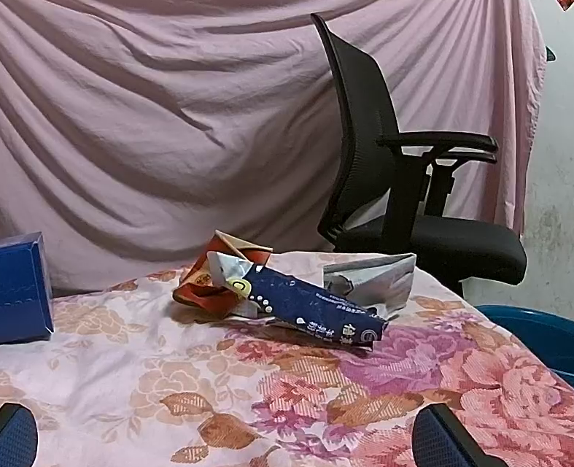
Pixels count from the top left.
Q: Identify whichever of the spot at pixel (564, 214) and the spot at pixel (543, 349) lies farther from the camera.
A: spot at pixel (564, 214)
Q: what is distance between the spot at pixel (122, 231) and the spot at pixel (306, 170)
[m] A rough figure will do. Number only.
A: 0.56
Q: Tell me how far it is between the spot at pixel (543, 349) and the spot at pixel (105, 220). [m] A rough figure will do. Number only.
A: 1.11
Q: Estimate the distance that separates the spot at pixel (380, 174) and the spot at pixel (109, 197). [m] A rough figure will do. Number only.
A: 0.75
Q: What's the distance from my viewpoint to the spot at pixel (109, 197), in m? A rough figure will do. Number only.
A: 1.20
Q: Looking at this photo, what's the depth of the spot at pixel (380, 174), in m? A rough figure will do. Number only.
A: 1.15
Q: distance camera the spot at pixel (105, 220)
[m] A rough figure will do. Number only.
A: 1.19
